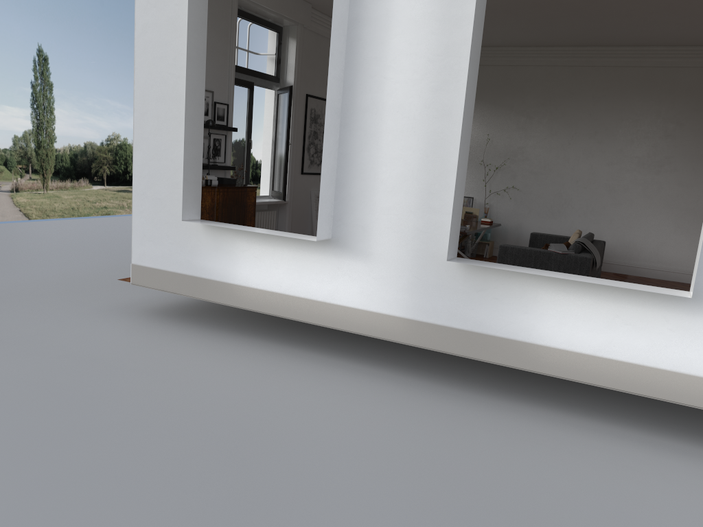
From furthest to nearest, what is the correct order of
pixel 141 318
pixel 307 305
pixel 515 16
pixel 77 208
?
pixel 77 208
pixel 515 16
pixel 141 318
pixel 307 305

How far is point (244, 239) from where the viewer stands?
21.2 feet

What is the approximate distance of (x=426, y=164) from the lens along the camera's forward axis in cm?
545

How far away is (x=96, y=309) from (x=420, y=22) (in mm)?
5059

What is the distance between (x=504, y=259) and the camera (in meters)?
8.60

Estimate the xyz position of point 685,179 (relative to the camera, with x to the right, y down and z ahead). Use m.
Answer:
(5.79, -1.69, 10.55)

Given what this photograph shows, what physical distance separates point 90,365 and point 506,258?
558 centimetres

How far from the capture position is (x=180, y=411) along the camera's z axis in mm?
4815

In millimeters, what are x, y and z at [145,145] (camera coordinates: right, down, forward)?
(-2334, -1490, 6886)

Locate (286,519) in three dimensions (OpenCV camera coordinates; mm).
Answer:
(-374, 1400, 3505)

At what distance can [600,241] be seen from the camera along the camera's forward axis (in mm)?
10117

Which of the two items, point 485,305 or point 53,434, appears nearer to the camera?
point 53,434

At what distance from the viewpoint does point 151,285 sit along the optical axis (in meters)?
7.14

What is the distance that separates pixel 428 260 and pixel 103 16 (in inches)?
315

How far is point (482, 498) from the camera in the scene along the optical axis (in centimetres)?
391

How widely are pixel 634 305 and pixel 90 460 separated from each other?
4.17 meters

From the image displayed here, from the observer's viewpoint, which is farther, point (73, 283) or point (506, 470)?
point (73, 283)

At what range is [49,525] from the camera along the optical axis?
3274 millimetres

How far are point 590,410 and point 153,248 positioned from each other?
4962 millimetres

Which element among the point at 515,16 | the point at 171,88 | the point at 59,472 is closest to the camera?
the point at 59,472

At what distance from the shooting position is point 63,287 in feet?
27.6

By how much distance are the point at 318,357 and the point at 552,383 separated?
241cm

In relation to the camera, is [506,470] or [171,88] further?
[171,88]
